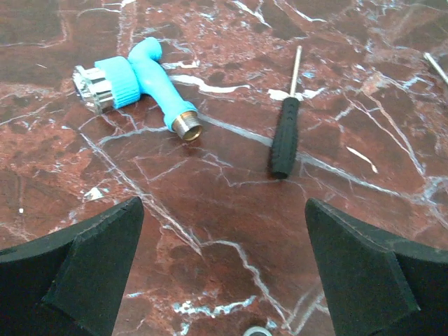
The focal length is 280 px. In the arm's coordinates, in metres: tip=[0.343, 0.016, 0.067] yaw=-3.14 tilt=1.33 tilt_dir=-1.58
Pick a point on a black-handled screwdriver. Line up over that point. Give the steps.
Black-handled screwdriver: at (283, 143)
Where the gripper would land: (213, 228)
Offset right in the image ≈ 0.053 m
Offset up in the image ≈ 0.064 m
Image right, in the arm's axes = (cos(yaw), sin(yaw)) = (cos(-3.14), sin(-3.14)) = (-1.000, -0.002)
Image up, in the arm's axes = (-sin(yaw), cos(yaw)) = (0.002, -1.000)
Move = offset right × image right + offset up × image up = 0.053 × (-1.000, -0.002) + 0.064 × (0.002, -1.000) = (-0.053, -0.064) m
Goal = tip + move = (0.343, 0.016) + (-0.053, -0.064) = (0.290, -0.048) m
Distance to move = √((-0.053)² + (-0.064)²) = 0.083 m
Already lined up (within 0.02 m)? 0.083 ≥ 0.02, so no
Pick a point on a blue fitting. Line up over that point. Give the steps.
Blue fitting: at (136, 80)
Where the gripper would land: (213, 228)
Offset right in the image ≈ -0.064 m
Offset up in the image ≈ 0.108 m
Image right, in the arm's axes = (cos(yaw), sin(yaw)) = (cos(-3.14), sin(-3.14)) = (-1.000, -0.002)
Image up, in the arm's axes = (-sin(yaw), cos(yaw)) = (0.002, -1.000)
Move = offset right × image right + offset up × image up = -0.064 × (-1.000, -0.002) + 0.108 × (0.002, -1.000) = (0.064, -0.108) m
Goal = tip + move = (0.343, 0.016) + (0.064, -0.108) = (0.407, -0.092) m
Distance to move = √(0.064² + (-0.108)²) = 0.126 m
Already lined up (within 0.02 m)? 0.126 ≥ 0.02, so no
